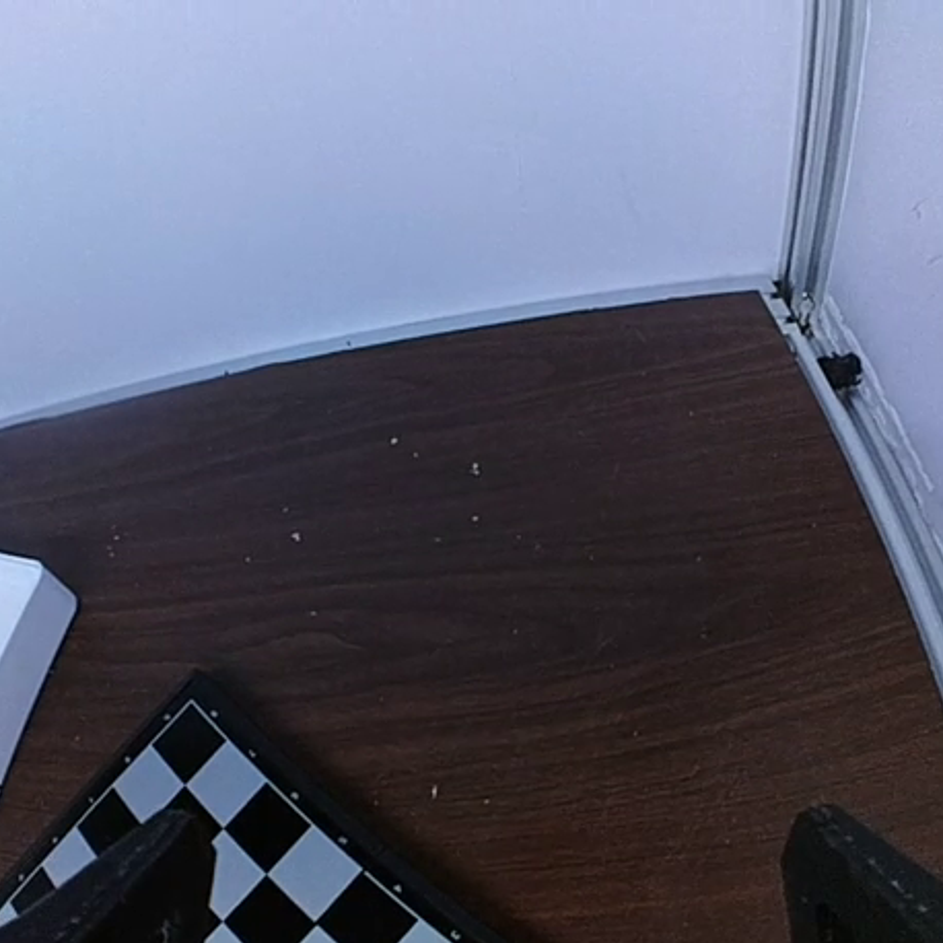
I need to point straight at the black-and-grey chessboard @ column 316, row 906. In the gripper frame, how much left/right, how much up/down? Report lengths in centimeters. 8 centimeters left, 18 centimeters down.
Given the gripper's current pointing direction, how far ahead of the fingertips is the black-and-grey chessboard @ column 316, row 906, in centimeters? 10 centimeters.
